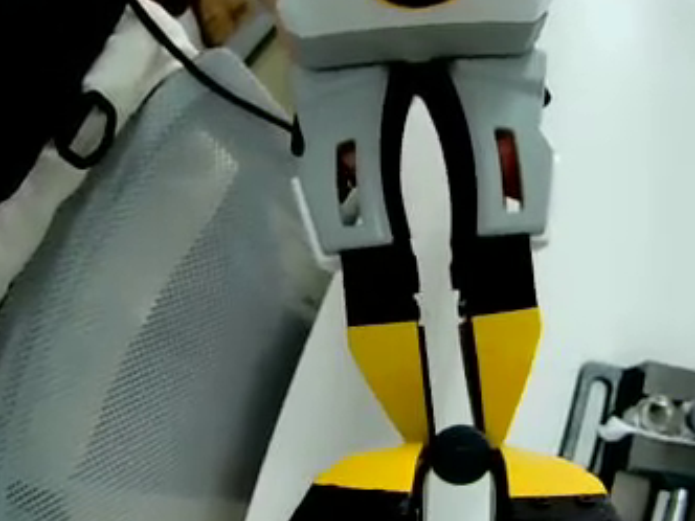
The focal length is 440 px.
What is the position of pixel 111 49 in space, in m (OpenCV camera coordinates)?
(-0.138, -0.110, 0.203)

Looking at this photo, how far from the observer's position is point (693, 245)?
25.1 cm

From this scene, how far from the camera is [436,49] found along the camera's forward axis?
0.122m

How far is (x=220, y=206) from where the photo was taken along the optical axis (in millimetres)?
292

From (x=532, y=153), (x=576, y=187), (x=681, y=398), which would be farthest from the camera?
(x=576, y=187)

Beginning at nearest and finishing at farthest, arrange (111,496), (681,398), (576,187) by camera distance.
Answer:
(681,398) → (111,496) → (576,187)

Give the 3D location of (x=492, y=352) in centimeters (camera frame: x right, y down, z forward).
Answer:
(4.1, 2.7, 12.1)

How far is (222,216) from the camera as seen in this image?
0.968ft

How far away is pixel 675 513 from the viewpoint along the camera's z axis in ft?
0.523

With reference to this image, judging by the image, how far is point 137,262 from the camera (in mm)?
252

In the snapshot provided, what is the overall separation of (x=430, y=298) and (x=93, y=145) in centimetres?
22.6

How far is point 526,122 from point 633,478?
0.662ft

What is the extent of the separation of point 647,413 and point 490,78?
0.181m

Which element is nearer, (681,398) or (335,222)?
(335,222)

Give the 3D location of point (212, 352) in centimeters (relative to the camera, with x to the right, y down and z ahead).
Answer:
(-9.5, 6.3, 29.3)

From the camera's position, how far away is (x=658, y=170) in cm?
28.3

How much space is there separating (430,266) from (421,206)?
4.9 cm

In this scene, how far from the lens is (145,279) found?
257mm

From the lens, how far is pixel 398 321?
0.414ft

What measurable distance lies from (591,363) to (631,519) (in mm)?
103

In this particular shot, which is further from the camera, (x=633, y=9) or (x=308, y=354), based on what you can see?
(x=633, y=9)

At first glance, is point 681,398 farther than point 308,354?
No

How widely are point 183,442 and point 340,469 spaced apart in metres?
0.229
